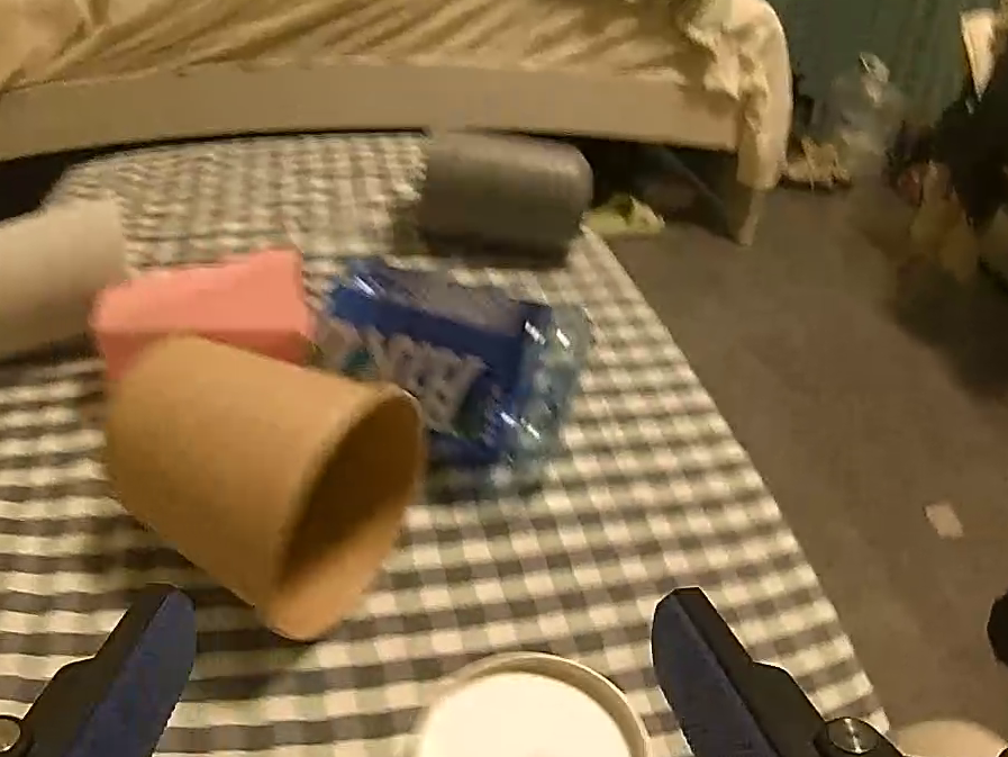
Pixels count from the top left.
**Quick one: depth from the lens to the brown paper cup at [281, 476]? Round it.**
About 19 cm

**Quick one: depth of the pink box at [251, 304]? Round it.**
About 28 cm

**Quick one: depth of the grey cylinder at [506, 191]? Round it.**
About 39 cm

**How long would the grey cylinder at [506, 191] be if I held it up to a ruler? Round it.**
About 10 cm

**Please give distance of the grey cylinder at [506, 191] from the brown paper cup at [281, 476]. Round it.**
About 27 cm

